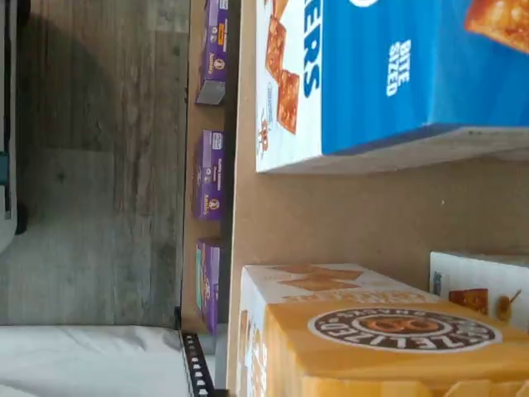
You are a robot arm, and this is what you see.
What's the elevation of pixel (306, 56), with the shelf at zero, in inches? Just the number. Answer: 4.5
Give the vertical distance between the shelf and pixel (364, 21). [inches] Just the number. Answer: 6.8
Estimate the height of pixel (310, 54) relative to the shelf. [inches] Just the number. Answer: 4.7
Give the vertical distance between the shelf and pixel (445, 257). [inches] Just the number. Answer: 0.7
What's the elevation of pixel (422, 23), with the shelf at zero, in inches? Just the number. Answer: 8.1
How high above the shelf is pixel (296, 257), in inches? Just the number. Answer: 0.0
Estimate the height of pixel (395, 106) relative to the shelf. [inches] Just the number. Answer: 7.6
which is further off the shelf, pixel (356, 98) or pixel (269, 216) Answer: pixel (356, 98)
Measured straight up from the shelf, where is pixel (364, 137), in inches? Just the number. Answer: 6.8
